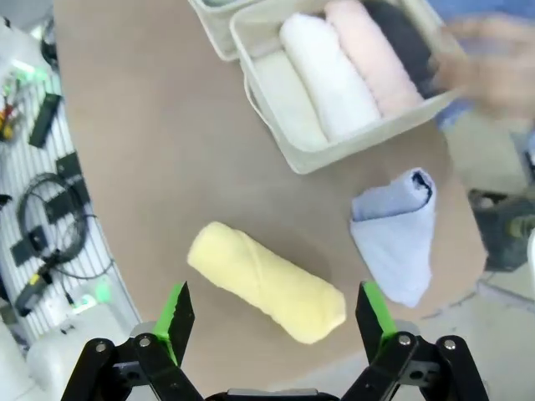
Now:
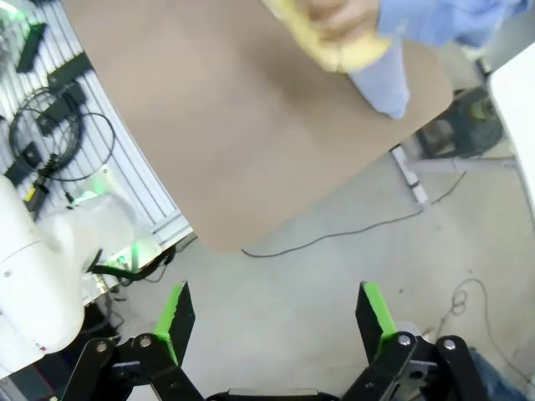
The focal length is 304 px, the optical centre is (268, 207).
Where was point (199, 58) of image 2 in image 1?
[196, 211]
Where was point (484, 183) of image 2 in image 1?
[510, 286]
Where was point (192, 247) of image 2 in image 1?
hidden
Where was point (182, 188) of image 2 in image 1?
hidden
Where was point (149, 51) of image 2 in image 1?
[144, 189]
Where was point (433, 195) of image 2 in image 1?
[455, 297]
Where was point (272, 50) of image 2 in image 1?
[280, 213]
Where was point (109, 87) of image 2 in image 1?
[103, 220]
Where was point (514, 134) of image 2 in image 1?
out of view
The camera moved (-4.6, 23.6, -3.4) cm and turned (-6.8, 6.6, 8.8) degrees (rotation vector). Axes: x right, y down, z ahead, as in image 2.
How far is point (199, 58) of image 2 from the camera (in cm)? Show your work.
Match in image 1: (196, 211)
Lens distortion: too large to triangulate
Depth by eye ≈ 48.5 cm
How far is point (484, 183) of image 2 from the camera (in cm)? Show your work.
Match in image 1: (510, 286)
Lens distortion: too large to triangulate
Depth by eye ≈ 157.6 cm
